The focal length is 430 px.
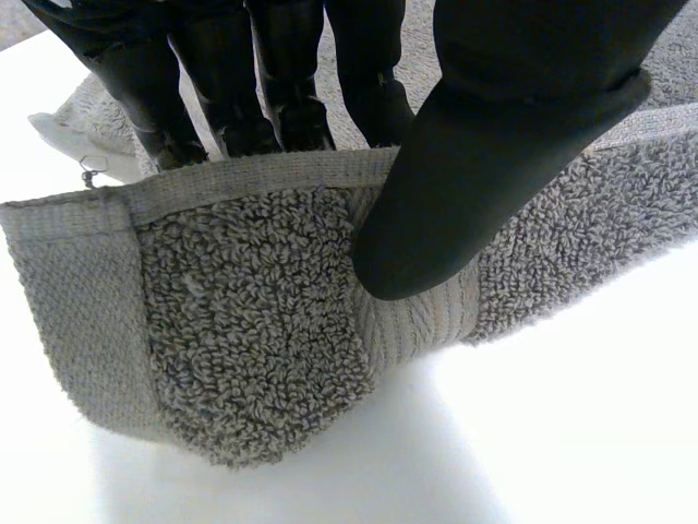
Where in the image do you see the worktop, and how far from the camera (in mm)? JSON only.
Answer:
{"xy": [567, 415], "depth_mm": 239}

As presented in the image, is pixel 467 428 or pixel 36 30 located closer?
pixel 467 428

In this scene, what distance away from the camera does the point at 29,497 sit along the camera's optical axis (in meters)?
0.232

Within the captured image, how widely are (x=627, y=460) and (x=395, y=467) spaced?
12.5 cm

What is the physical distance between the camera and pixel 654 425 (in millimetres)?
235

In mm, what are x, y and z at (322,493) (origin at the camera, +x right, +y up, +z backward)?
(-15, -121, -226)

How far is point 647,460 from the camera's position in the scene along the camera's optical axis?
227 millimetres

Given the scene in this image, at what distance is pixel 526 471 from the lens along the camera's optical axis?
22.7 cm

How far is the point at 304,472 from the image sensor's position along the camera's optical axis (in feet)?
0.760

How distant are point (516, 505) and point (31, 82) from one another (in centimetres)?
56.5

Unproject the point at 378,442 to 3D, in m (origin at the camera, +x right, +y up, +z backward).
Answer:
(0.016, -0.098, -0.237)

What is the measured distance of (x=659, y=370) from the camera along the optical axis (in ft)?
0.813

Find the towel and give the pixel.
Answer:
[252,329]

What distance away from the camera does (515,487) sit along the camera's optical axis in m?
0.224

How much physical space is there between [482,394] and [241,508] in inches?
5.74

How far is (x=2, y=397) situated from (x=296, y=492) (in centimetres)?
19.2

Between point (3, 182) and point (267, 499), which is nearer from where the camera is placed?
point (267, 499)

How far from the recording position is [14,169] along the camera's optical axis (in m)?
0.358

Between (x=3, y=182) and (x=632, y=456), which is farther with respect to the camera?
(x=3, y=182)
